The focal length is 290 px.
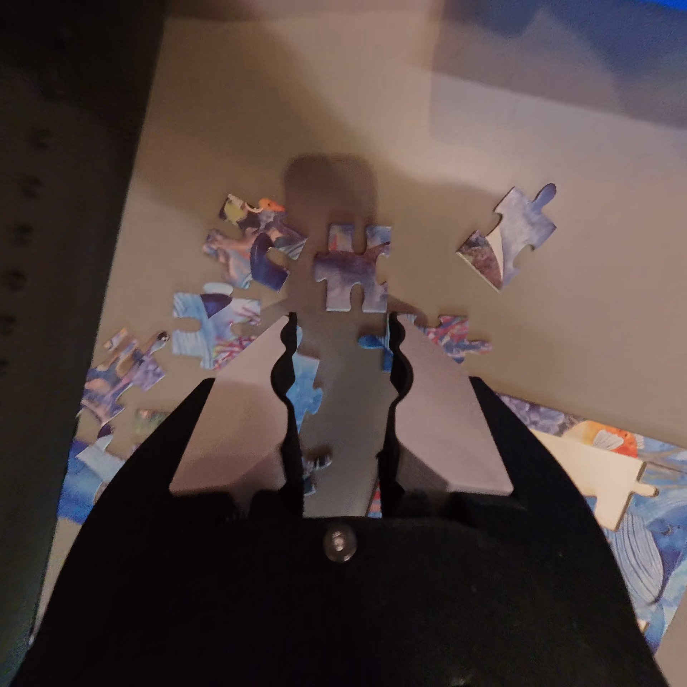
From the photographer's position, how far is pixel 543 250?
0.163 m

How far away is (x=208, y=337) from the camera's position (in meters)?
0.161

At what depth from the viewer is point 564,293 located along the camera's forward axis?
0.166 meters

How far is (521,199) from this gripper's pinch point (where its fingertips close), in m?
0.118

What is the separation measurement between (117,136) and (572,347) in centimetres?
26.8

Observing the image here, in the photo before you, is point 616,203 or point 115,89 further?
point 616,203

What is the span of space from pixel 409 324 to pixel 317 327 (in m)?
0.059

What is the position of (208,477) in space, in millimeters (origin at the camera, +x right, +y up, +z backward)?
(-30, -29, -63)

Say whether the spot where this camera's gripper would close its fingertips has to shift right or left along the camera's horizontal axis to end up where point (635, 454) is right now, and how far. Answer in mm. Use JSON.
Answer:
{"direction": "right", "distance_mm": 179}

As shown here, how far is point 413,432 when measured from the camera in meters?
0.074

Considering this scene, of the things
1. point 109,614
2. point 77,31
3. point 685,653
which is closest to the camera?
point 109,614

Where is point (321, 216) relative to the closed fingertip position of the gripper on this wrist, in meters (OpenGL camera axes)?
(-0.012, 0.054, -0.004)

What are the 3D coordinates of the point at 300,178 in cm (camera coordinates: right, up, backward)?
(-2.3, 8.8, -15.4)

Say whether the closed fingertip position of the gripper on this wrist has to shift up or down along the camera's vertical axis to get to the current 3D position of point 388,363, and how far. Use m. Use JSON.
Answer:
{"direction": "down", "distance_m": 0.026}

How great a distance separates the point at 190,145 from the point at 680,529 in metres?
0.371

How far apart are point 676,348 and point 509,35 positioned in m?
0.199

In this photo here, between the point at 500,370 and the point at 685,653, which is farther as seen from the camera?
the point at 685,653

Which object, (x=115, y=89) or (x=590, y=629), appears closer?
(x=590, y=629)

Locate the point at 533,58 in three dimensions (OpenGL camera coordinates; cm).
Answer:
(10.0, 15.0, -15.1)

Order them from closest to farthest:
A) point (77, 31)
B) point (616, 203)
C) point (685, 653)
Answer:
1. point (77, 31)
2. point (616, 203)
3. point (685, 653)

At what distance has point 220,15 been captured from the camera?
14.4 centimetres

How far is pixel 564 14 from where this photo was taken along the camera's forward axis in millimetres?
149

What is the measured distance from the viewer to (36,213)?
13.3cm

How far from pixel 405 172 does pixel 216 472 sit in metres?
0.164

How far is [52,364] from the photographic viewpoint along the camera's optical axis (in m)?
0.147

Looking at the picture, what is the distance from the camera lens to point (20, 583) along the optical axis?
0.530ft

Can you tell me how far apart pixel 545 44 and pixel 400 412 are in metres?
0.210
